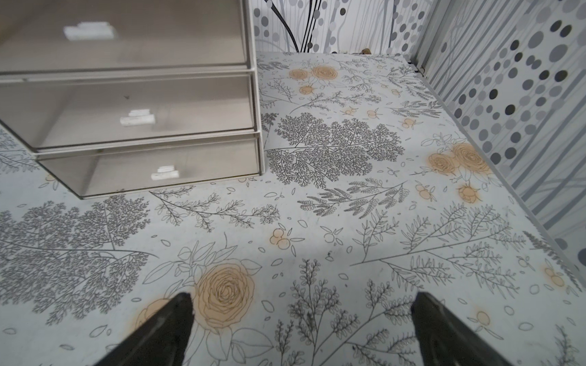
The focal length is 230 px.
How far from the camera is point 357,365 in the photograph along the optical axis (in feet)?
0.463

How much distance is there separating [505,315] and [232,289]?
0.193 meters

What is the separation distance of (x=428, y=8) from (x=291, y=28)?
23.9cm

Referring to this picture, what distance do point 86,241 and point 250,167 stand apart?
131mm

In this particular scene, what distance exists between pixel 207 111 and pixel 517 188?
375 millimetres

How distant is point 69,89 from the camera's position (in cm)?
14.0

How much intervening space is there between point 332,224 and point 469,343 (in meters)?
0.130

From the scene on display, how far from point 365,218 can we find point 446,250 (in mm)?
68

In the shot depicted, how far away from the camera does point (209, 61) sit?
0.140 meters

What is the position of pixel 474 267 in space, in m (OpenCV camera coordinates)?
(0.144, 0.063, 0.177)

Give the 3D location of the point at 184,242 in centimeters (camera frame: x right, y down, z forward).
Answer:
(-8.3, 4.2, 18.2)

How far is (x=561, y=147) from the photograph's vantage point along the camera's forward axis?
23.5 cm

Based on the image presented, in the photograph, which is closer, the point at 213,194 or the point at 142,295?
the point at 142,295

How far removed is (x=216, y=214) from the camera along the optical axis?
0.196 m

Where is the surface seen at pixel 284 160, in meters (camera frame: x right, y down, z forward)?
(-0.008, -0.022, 0.235)

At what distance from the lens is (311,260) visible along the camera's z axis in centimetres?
17.7

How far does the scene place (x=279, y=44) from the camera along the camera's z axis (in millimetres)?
397

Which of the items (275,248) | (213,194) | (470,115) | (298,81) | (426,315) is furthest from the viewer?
(470,115)

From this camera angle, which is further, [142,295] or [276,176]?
[276,176]

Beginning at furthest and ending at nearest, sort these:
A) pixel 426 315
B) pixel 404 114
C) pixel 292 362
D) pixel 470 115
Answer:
pixel 470 115 → pixel 404 114 → pixel 292 362 → pixel 426 315

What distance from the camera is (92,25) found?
0.117 metres

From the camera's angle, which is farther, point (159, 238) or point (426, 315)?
point (159, 238)

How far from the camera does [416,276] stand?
0.564 feet
